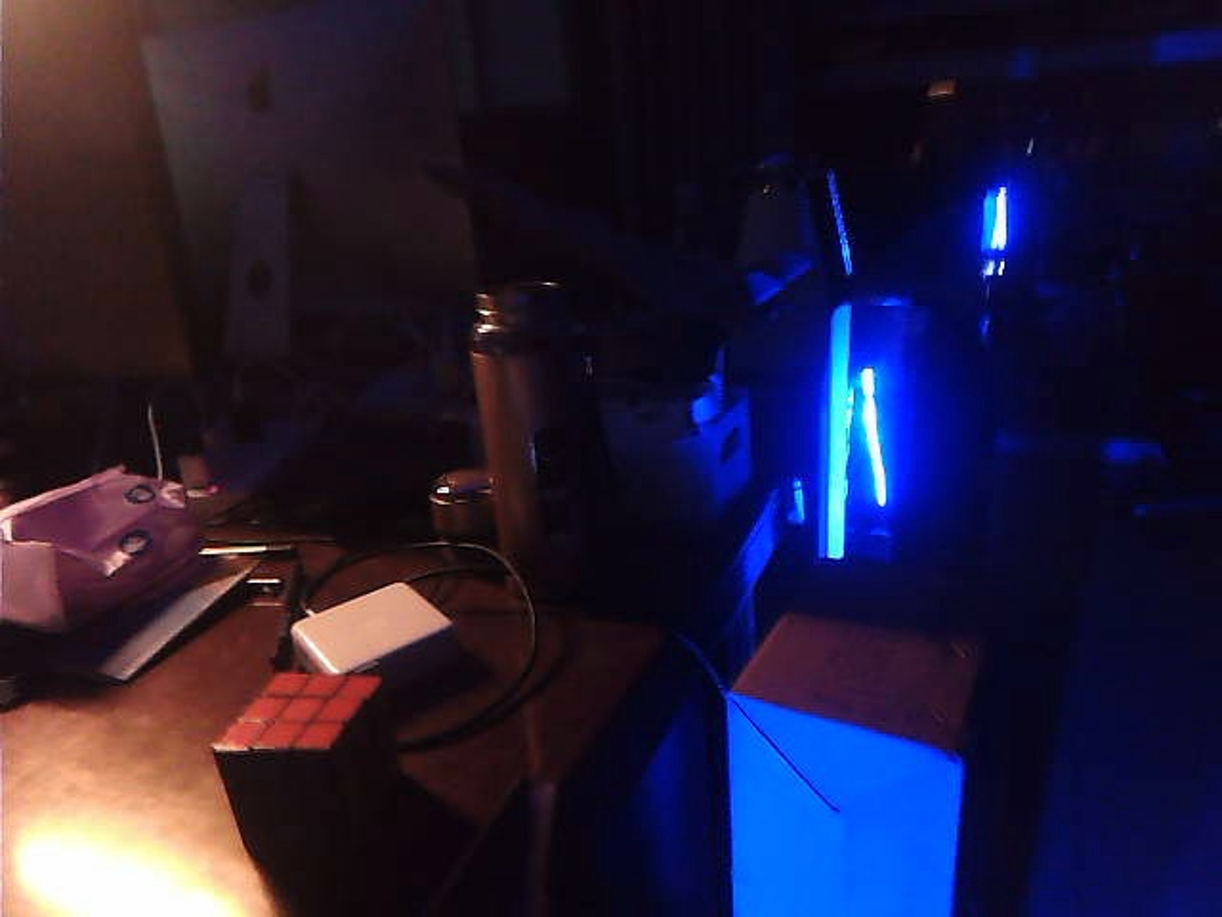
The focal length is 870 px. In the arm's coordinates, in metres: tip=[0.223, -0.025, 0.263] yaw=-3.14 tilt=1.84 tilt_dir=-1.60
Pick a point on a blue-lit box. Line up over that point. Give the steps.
Blue-lit box: pixel (848, 784)
Spot straight below the gripper: below the image
Error right in the image ~ 0.093 m
Error up in the image ~ 0.286 m
Image right, in the arm's axes = (cos(yaw), sin(yaw)) = (cos(-3.14), sin(-3.14)) = (-1.000, -0.002)
Image up, in the arm's axes = (-sin(yaw), cos(yaw)) = (0.002, -1.000)
Move = error right * image right + error up * image up = 0.093 * (-1.000, -0.002) + 0.286 * (0.002, -1.000) = (-0.092, -0.286) m
Target = tip + move = (0.223, -0.025) + (-0.092, -0.286) = (0.131, -0.311) m
Distance to move = sqrt((-0.092)**2 + (-0.286)**2) = 0.300 m
Lined up already (within 0.02 m)? 0.300 >= 0.02, so no
